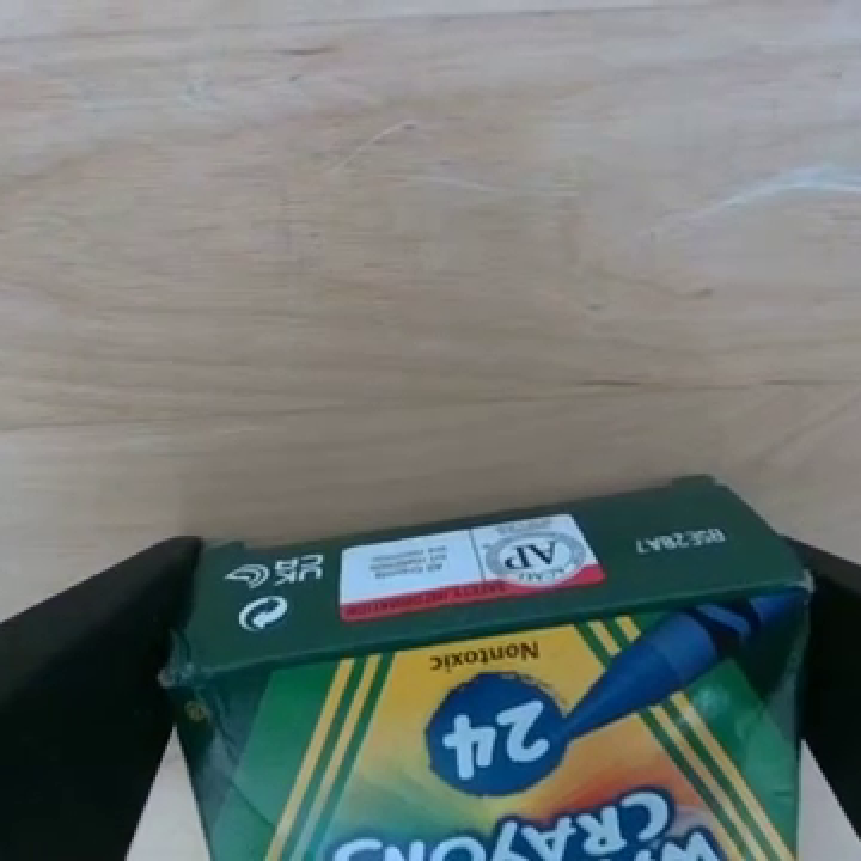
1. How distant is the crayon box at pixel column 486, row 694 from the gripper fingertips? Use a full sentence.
The gap between the jaw tips and the crayon box at pixel column 486, row 694 is about 27 millimeters.
